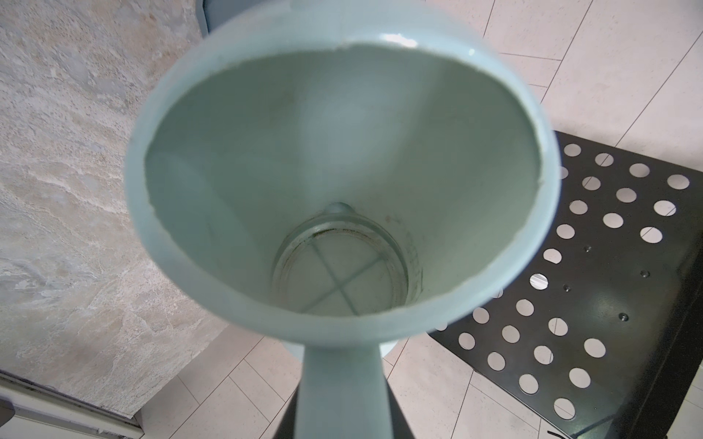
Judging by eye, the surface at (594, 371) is 32.0 centimetres from the camera.
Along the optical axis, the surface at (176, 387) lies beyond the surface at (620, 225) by 10.0 centimetres.
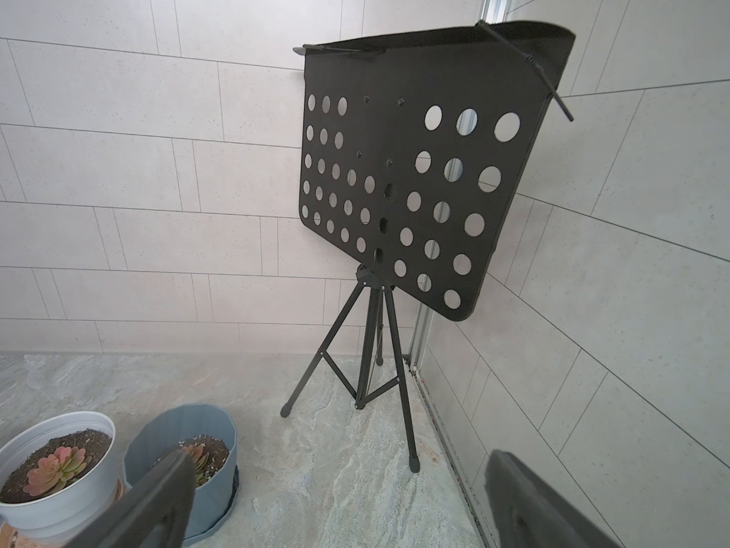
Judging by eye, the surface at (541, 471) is 43.0 centimetres from the camera.
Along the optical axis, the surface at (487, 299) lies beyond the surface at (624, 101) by 20.2 centimetres.
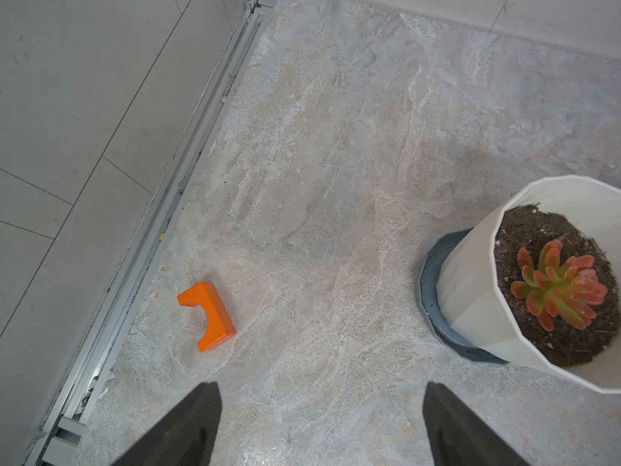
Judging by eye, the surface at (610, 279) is 19.5 centimetres from the camera.
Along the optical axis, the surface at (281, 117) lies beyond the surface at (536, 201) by 15.5 centimetres.
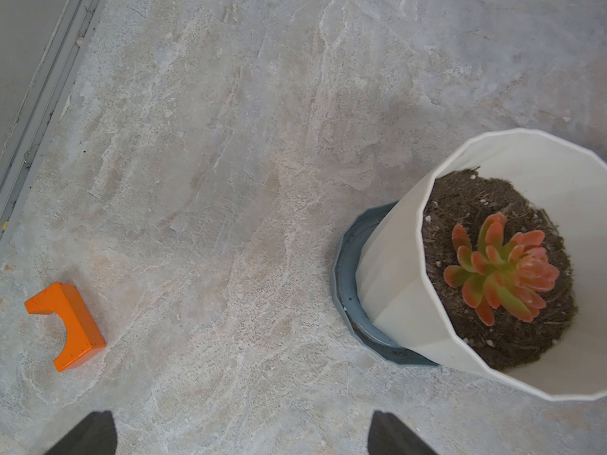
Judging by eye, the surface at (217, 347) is 25.7 centimetres from the camera.
